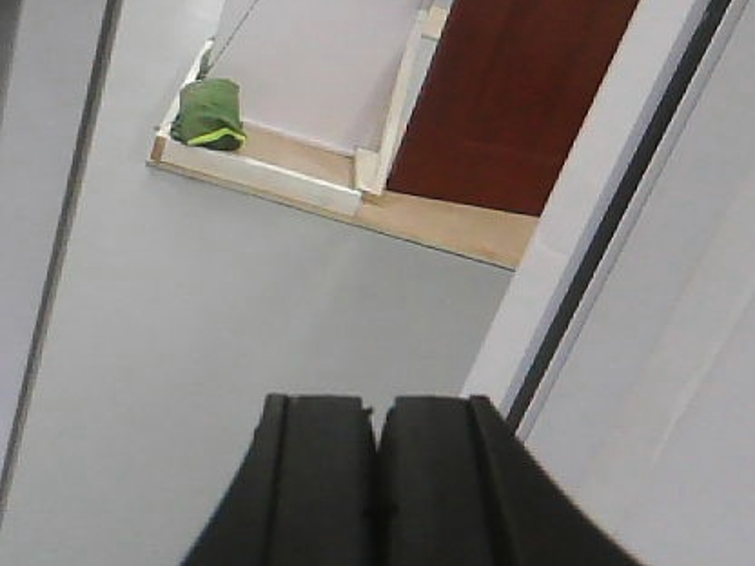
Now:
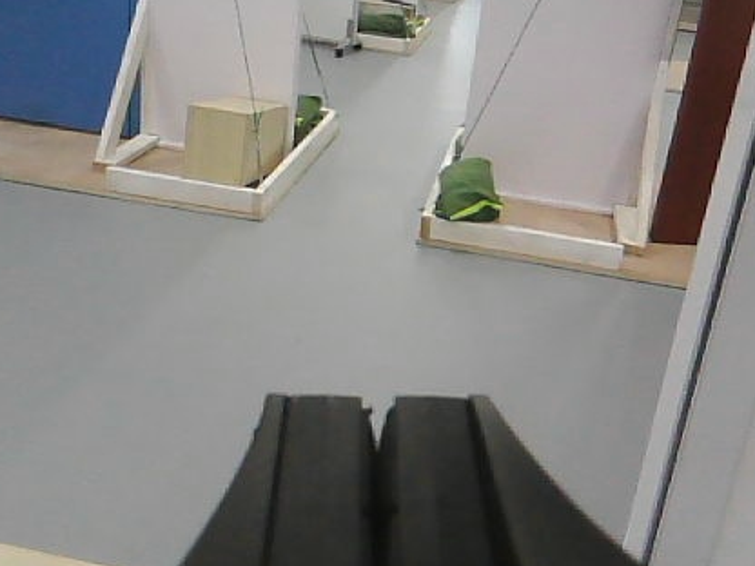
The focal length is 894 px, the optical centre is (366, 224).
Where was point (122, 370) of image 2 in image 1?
out of view
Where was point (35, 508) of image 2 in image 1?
out of view
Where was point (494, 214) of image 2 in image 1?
[235, 145]
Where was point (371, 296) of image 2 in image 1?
[87, 221]
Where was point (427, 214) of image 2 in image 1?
[162, 135]
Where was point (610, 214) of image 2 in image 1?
[351, 157]
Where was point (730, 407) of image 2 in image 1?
hidden
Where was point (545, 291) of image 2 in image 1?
[278, 232]
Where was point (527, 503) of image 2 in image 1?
on the gripper
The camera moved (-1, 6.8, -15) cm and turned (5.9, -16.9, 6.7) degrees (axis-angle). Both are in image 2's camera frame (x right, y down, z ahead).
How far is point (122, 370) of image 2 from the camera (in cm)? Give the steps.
Match in image 1: out of view, so can't triangulate
Depth by eye ~ 200.4 cm
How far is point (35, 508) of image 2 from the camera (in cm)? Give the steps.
Match in image 1: out of view, so can't triangulate
Depth by eye ~ 156.6 cm
